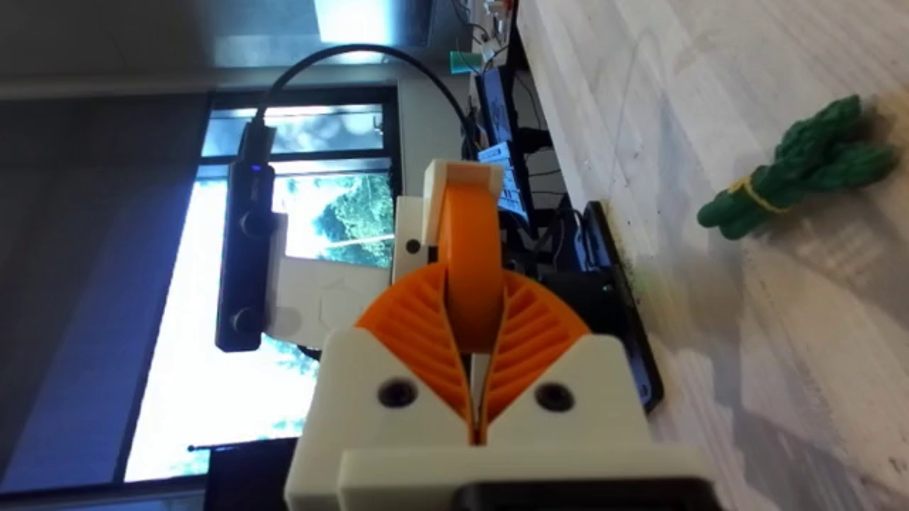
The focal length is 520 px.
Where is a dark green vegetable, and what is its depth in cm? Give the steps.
Pixel: (796, 175)
Edge pixels: (702, 226), (869, 133)
Span in pixels = √((869 − 702)² + (226 − 133)²) = 191 px
Real span ≈ 8.3 cm
Depth = focal length × real span ÷ span in pixels = 520 × 8.3 ÷ 191 = 22.6 cm
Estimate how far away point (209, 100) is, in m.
2.752
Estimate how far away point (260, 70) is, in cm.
270.9
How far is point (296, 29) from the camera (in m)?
2.486
